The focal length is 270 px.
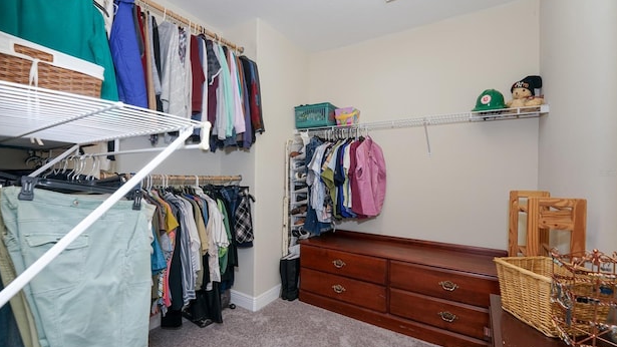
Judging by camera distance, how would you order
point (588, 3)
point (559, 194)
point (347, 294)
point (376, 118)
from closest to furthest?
point (588, 3) → point (559, 194) → point (347, 294) → point (376, 118)

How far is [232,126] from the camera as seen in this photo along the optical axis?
79.9 inches

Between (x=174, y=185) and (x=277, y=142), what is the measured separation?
96 centimetres

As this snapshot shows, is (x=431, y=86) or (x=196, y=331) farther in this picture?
(x=431, y=86)

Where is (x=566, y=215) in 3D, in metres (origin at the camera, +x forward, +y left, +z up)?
(1.09, -1.04, -0.17)

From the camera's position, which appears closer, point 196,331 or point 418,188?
point 196,331

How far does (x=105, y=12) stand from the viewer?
1313 millimetres

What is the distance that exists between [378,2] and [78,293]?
8.10 feet

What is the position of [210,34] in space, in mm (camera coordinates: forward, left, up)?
(2147, 773, 1093)

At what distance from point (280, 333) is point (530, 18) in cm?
298

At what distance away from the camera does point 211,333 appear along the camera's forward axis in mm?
1951

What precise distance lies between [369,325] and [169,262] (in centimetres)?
150

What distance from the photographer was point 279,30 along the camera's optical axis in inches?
100

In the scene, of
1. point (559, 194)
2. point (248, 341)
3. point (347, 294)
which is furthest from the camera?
point (347, 294)

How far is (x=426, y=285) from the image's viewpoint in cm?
189

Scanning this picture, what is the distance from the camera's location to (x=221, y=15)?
2.31 meters

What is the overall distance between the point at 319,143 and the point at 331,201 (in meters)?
0.55

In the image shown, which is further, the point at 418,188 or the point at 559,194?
the point at 418,188

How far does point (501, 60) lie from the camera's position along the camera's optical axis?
2.15 m

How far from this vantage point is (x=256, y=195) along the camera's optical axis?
234 centimetres

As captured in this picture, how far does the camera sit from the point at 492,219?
7.06 ft

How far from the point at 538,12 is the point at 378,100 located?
4.29ft

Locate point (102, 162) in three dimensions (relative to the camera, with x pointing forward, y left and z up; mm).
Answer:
(1379, 1032, 53)
